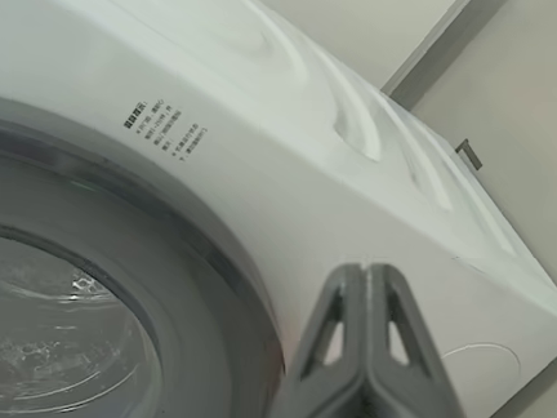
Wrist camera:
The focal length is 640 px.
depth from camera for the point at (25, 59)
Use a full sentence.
The point at (25, 59) has a depth from the camera of 38.0cm.
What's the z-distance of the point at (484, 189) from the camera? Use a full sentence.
The point at (484, 189) sits 79.8cm from the camera.
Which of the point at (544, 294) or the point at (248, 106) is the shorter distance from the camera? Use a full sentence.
Between the point at (544, 294) and the point at (248, 106), the one closer to the camera is the point at (248, 106).
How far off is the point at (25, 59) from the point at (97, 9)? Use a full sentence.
The direct distance between the point at (97, 9) and the point at (25, 59) works out to 4.9cm.
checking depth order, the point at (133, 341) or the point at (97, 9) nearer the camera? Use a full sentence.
Between the point at (133, 341) and the point at (97, 9), the one more in the foreground is the point at (97, 9).
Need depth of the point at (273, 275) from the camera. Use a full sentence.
From the viewpoint of this photo, the point at (273, 275) is 46.2cm away.
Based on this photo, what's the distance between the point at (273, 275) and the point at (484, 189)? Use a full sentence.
A string stretched from the point at (273, 275) to the point at (484, 189) would measure 43.5cm.
